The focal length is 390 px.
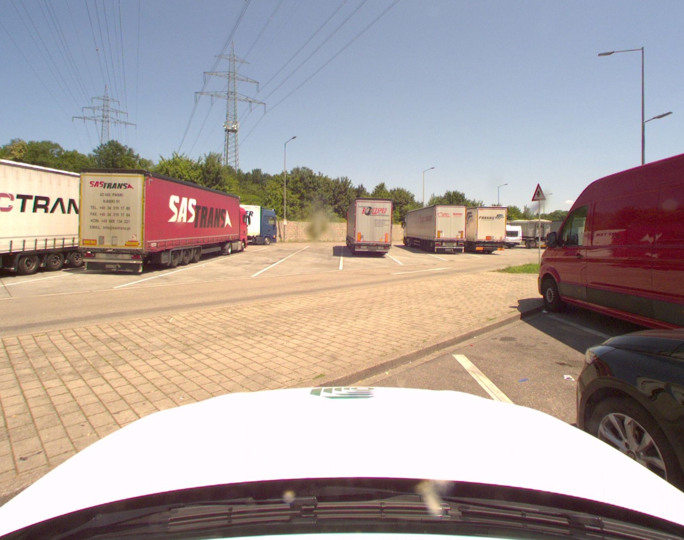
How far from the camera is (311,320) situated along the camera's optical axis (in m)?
6.80

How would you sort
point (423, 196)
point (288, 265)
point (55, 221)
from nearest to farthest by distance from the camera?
1. point (55, 221)
2. point (288, 265)
3. point (423, 196)

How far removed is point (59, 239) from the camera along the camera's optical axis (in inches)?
626

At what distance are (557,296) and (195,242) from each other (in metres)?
17.1

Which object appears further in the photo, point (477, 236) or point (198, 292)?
point (477, 236)

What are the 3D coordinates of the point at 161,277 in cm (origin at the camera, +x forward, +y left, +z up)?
(1460, 668, -28)

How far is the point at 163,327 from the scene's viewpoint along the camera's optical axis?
611 centimetres

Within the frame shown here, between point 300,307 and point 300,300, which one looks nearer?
point 300,307

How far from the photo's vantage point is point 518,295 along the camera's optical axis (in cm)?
971

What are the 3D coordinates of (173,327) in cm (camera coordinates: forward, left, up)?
(620, 262, -87)

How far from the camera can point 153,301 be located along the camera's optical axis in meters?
9.58

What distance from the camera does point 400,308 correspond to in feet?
26.0

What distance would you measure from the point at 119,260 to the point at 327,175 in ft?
151

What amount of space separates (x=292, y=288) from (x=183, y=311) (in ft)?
13.5

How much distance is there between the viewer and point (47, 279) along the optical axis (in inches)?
548

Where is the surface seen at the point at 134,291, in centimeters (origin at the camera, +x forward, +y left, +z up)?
(1145, 603, -60)

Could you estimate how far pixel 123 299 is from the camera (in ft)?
32.5

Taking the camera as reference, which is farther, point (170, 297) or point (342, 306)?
point (170, 297)

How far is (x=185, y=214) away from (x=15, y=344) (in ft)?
47.1

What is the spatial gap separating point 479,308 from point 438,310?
0.95 m

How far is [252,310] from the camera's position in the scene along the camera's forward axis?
7468mm

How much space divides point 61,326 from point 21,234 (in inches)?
406

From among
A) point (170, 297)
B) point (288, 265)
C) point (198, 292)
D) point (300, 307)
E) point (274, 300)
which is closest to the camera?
point (300, 307)
